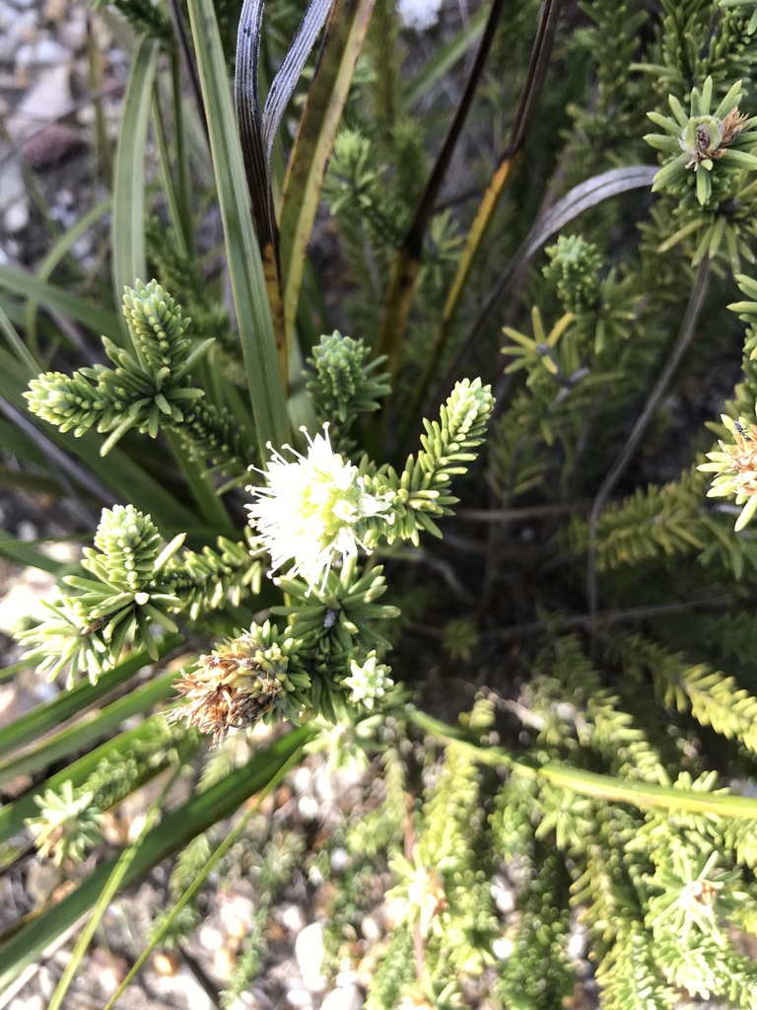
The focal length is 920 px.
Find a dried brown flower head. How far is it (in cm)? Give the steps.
Location: (242, 684)
Opposite edges: (171, 716), (293, 658)
Size in the image = sqrt((293 - 171)^2 + (716 - 658)^2) = 135 px
Real size: about 2.3 cm
Depth = focal length * real size / size in the image = 920 * 2.3 / 135 = 15.7 cm
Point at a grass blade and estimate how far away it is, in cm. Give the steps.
Location: (132, 174)
Opposite edges: (120, 340), (144, 37)
Size in the image = sqrt((144 - 120)^2 + (340 - 37)^2) = 304 px
Real size: about 8.0 cm
Depth = focal length * real size / size in the image = 920 * 8.0 / 304 = 24.2 cm
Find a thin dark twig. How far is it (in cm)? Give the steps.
Location: (644, 424)
Opposite edges: (589, 615), (708, 260)
Size in the image = sqrt((708 - 589)^2 + (615 - 260)^2) = 374 px
Real size: about 9.6 cm
Depth = focal length * real size / size in the image = 920 * 9.6 / 374 = 23.6 cm
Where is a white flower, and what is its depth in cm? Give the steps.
Location: (311, 510)
Opposite edges: (308, 583), (326, 425)
Size in the image = sqrt((326 - 308)^2 + (583 - 425)^2) = 159 px
Real size: about 2.8 cm
Depth = focal length * real size / size in the image = 920 * 2.8 / 159 = 16.2 cm
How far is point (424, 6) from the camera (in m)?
0.329
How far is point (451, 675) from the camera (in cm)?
33.9
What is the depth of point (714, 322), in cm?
28.1
